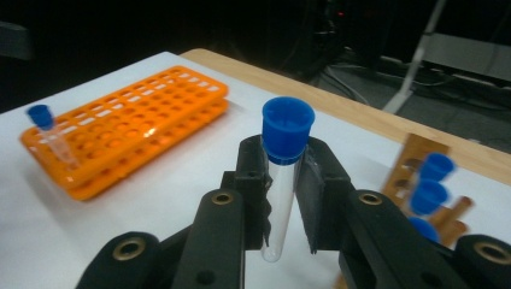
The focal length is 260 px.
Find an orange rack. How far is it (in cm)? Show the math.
Pixel: (124, 128)
Edges: (45, 169), (227, 90)
Apparent size = √((227 − 45)² + (169 − 90)²) = 198 px
Physical size ≈ 23.5 cm
Depth = focal length × physical size ÷ apparent size = 260 × 23.5 ÷ 198 = 30.9 cm
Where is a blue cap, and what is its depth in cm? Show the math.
Pixel: (288, 113)
Edges: (288, 96), (288, 164)
Apparent size = 164 − 96 = 68 px
Physical size ≈ 1.9 cm
Depth = focal length × physical size ÷ apparent size = 260 × 1.9 ÷ 68 = 7.3 cm
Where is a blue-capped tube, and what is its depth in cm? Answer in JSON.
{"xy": [40, 113], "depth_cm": 22.2}
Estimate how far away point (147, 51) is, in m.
1.29
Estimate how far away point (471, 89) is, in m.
1.66
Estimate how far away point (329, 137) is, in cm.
37.1
